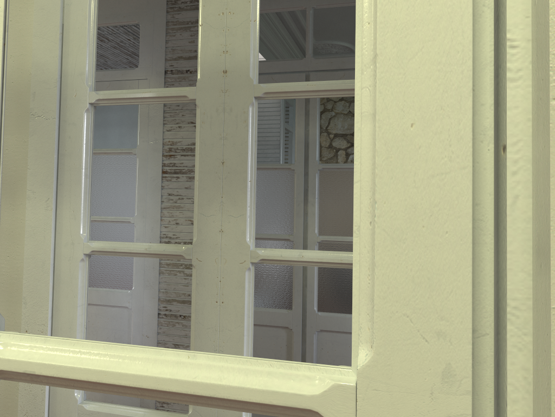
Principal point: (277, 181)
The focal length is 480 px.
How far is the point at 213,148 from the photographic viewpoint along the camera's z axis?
4.25ft

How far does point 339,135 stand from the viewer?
9.00ft

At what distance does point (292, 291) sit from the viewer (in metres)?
2.77

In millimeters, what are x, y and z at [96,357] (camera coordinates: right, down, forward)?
(-152, 147, 403)

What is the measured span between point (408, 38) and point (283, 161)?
2.48m

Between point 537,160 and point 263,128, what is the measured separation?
2.58 metres

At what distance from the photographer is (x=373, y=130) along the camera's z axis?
1.15ft

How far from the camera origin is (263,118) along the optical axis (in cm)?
286

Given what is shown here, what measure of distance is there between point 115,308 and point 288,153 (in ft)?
4.88

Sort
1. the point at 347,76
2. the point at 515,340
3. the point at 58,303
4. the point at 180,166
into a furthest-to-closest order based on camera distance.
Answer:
the point at 180,166 → the point at 347,76 → the point at 58,303 → the point at 515,340

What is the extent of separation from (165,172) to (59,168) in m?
1.59

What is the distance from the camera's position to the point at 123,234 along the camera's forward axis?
3060 mm

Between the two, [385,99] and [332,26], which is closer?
[385,99]

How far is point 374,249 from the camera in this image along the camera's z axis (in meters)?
0.34

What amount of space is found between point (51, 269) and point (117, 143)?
1815 mm

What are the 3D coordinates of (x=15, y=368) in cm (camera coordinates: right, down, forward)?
(-22, 16, 41)

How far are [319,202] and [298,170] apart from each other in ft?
0.73

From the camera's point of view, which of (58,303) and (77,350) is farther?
(58,303)

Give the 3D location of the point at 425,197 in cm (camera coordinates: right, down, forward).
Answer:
(10, 1, 33)

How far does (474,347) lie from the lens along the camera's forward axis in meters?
0.34

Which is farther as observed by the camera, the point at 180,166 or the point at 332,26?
the point at 180,166

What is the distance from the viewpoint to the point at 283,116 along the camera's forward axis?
2831mm

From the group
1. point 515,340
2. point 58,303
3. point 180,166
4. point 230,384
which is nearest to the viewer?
point 515,340
